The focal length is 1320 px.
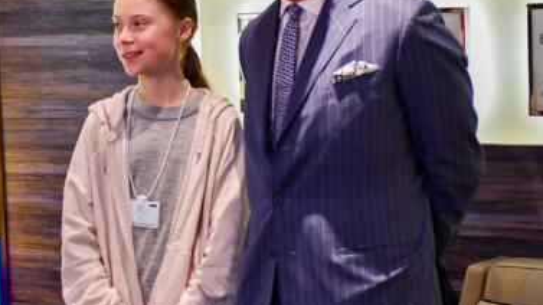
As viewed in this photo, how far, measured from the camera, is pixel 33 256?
488cm

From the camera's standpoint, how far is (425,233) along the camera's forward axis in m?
2.57

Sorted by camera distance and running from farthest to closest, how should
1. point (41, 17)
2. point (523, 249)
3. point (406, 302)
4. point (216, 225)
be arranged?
point (41, 17)
point (523, 249)
point (216, 225)
point (406, 302)

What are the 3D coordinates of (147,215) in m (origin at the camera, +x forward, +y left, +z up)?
(3.26, 0.31, -0.15)

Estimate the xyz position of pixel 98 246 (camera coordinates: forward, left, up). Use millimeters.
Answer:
(3350, 436, -238)

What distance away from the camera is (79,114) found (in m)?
4.70

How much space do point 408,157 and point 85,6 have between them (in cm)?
233

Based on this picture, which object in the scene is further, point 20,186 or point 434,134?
point 20,186

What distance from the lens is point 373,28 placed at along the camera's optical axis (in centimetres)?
251

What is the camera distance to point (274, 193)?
2588 mm

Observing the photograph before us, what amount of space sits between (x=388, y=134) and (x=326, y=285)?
1.02 ft

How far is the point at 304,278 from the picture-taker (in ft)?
8.28

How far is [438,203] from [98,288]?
1.02 m

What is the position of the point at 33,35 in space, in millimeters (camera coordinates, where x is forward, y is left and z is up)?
(4768, 860, 425)

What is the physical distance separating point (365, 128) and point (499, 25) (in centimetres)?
145

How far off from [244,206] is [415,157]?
0.75 m

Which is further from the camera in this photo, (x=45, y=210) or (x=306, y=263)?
(x=45, y=210)

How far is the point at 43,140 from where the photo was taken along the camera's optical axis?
15.7ft

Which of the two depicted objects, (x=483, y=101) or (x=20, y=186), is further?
(x=20, y=186)

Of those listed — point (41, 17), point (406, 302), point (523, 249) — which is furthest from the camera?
point (41, 17)

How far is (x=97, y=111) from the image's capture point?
338 cm

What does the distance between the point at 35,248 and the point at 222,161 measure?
1802 millimetres

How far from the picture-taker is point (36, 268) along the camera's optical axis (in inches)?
192
